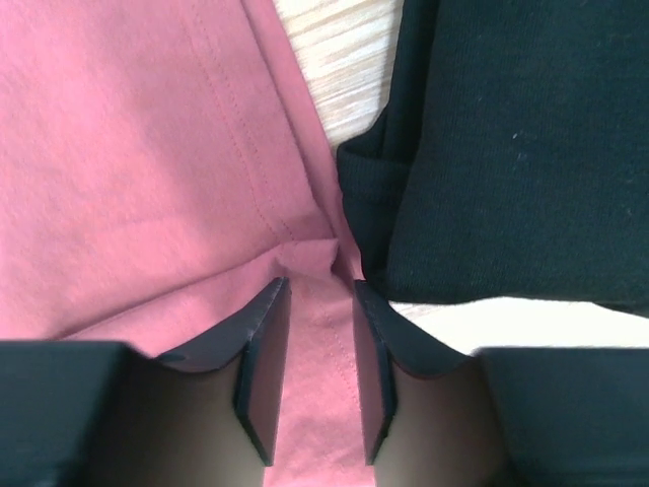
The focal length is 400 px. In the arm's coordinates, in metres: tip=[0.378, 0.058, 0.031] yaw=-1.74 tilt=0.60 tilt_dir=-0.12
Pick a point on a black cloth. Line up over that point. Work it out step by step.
Black cloth: pixel (497, 180)
Going straight down, the gripper lands at: (319, 282)
Gap right in the image: about 0.051 m
Gap up in the image: about 0.045 m
Image right, in the arm's axes = (cos(yaw), sin(yaw)) = (cos(-1.74), sin(-1.74)) = (-0.168, -0.986)
Image up, in the arm's axes = (-sin(yaw), cos(yaw)) = (0.986, -0.168)
Move = gap right * image right + gap up * image up = 0.051 * (-0.168, -0.986) + 0.045 * (0.986, -0.168) = (0.036, -0.058) m
New position = tip + move = (0.378, 0.058) + (0.036, -0.058) = (0.414, 0.000) m
Length of the move = sqrt(0.036^2 + (-0.058)^2) = 0.068 m
Lined up before moving (within 0.02 m)? 0.068 >= 0.02, so no
